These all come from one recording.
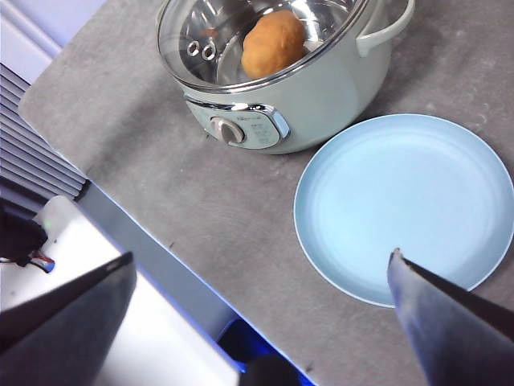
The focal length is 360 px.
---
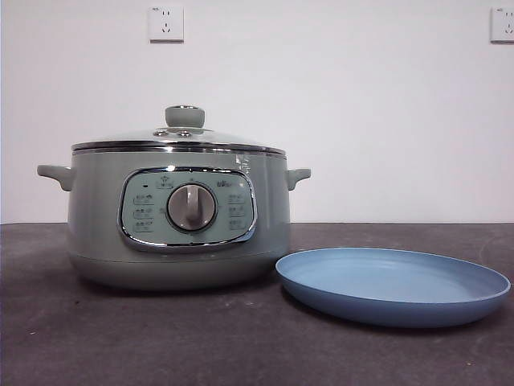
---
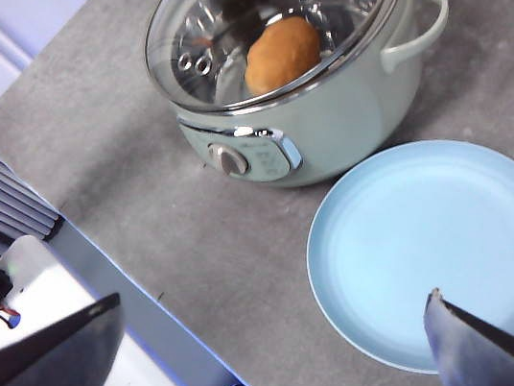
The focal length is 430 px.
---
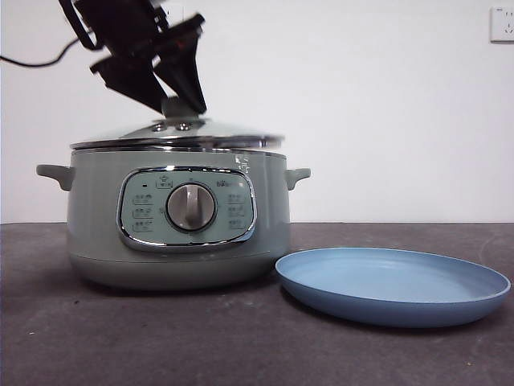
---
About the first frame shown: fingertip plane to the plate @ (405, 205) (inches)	8.7
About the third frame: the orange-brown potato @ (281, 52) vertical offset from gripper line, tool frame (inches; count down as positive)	-2.9
